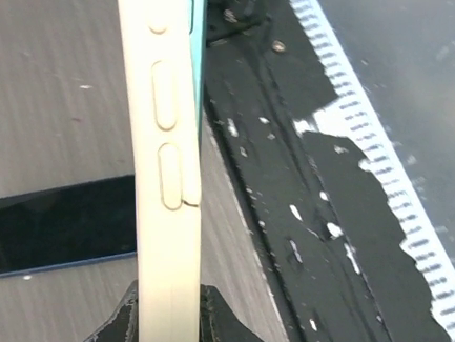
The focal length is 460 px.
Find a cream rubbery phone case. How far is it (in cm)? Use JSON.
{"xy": [156, 19], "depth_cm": 7.8}
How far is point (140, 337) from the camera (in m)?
0.088
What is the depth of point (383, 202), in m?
0.368
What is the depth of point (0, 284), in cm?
39.0
